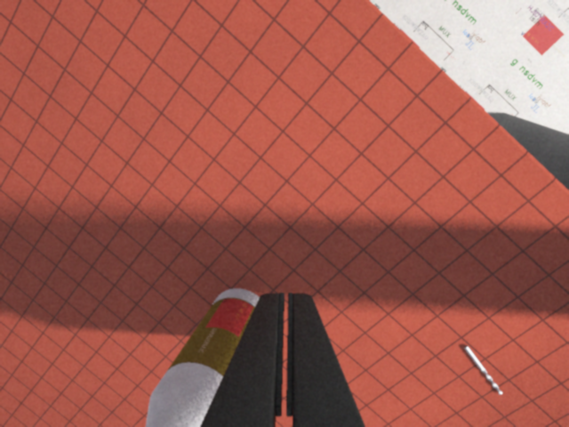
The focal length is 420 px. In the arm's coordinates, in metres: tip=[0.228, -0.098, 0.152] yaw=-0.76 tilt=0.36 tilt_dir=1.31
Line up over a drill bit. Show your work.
Drill bit: pixel (481, 367)
Going straight down, the gripper lands at: (337, 162)
Error right in the image ≈ 0.120 m
Error up in the image ≈ -0.157 m
Image right, in the arm's axes = (cos(yaw), sin(yaw)) = (cos(-0.76), sin(-0.76)) = (0.725, -0.689)
Image up, in the arm's axes = (-sin(yaw), cos(yaw)) = (0.689, 0.725)
Move = error right * image right + error up * image up = 0.120 * (0.725, -0.689) + (-0.157) * (0.689, 0.725) = (-0.021, -0.197) m
Goal = tip + move = (0.228, -0.098) + (-0.021, -0.197) = (0.207, -0.295) m
Distance to move = sqrt((-0.021)^2 + (-0.197)^2) = 0.198 m
Lined up before the move (within 0.02 m)? 0.198 >= 0.02, so no
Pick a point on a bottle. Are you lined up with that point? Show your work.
Bottle: pixel (201, 363)
Going straight down, the gripper lands at: (337, 162)
Error right in the image ≈ -0.073 m
Error up in the image ≈ -0.112 m
Image right, in the arm's axes = (cos(yaw), sin(yaw)) = (cos(-0.76), sin(-0.76)) = (0.725, -0.689)
Image up, in the arm's axes = (-sin(yaw), cos(yaw)) = (0.689, 0.725)
Move = error right * image right + error up * image up = -0.073 * (0.725, -0.689) + (-0.112) * (0.689, 0.725) = (-0.130, -0.031) m
Goal = tip + move = (0.228, -0.098) + (-0.130, -0.031) = (0.098, -0.129) m
Distance to move = sqrt((-0.130)^2 + (-0.031)^2) = 0.134 m
Lined up (within 0.02 m)? 0.134 >= 0.02, so no
